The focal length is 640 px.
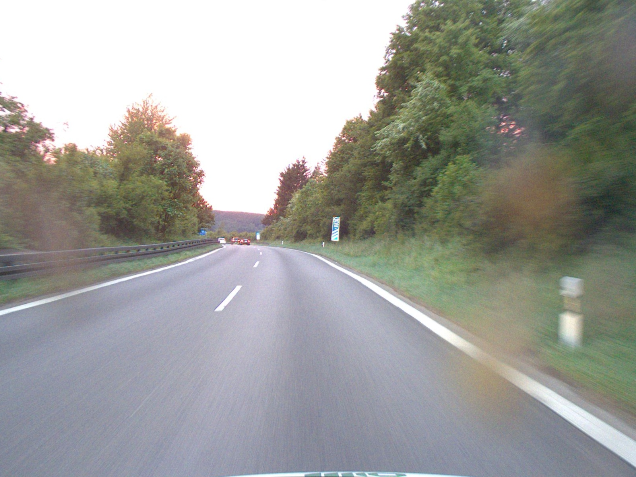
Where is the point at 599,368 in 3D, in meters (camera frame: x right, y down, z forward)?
(2.93, 1.29, 6.67)

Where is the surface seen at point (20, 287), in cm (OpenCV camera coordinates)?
(-682, 108, 1478)

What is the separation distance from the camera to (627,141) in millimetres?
15474

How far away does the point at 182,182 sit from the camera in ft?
176

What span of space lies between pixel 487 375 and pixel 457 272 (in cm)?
1190

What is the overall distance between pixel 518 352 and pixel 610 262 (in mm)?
4850

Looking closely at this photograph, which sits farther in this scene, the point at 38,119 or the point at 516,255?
the point at 38,119

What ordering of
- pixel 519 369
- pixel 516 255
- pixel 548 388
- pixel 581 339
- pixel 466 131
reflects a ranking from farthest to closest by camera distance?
1. pixel 466 131
2. pixel 516 255
3. pixel 581 339
4. pixel 519 369
5. pixel 548 388

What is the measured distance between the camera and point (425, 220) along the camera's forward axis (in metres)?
34.8

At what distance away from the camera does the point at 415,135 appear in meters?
37.6

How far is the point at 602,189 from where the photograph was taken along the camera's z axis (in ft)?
43.0

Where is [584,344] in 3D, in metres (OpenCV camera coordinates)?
(3.35, 1.27, 8.04)

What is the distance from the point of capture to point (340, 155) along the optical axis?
2937 inches

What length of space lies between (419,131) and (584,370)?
31.8 m

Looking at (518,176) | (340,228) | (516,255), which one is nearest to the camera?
(516,255)

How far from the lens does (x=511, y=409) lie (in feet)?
19.2

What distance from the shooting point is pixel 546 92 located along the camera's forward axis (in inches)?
781

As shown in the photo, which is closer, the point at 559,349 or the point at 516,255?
the point at 559,349

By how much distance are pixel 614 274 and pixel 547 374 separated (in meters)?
5.44

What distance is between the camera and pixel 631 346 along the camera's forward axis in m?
7.75

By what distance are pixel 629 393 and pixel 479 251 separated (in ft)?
48.5

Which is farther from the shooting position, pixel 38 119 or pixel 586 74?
pixel 38 119

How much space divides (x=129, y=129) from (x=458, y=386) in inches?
2704
